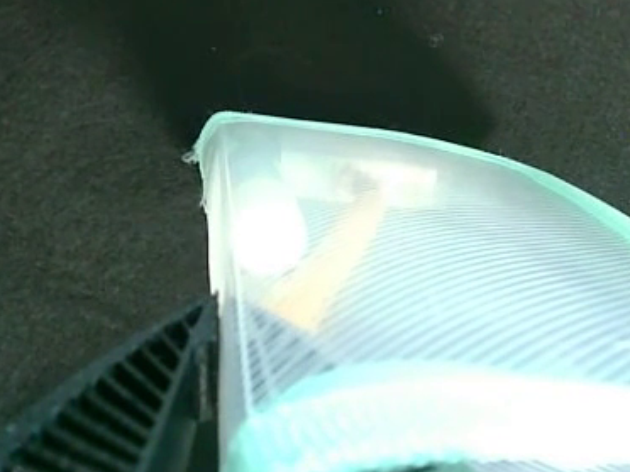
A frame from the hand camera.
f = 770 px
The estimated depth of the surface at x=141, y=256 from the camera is 232 mm.
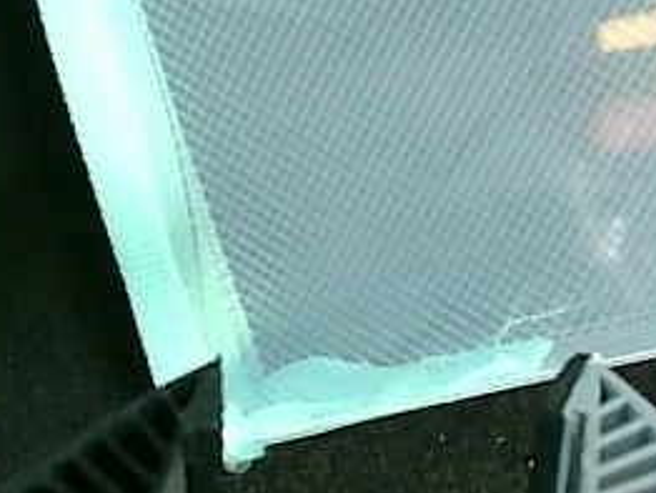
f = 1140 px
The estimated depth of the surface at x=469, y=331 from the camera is 191 mm.
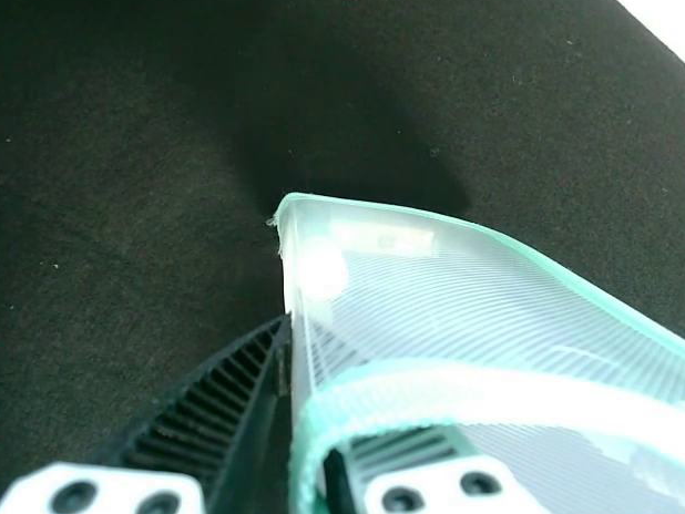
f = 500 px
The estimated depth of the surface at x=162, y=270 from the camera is 225 mm.
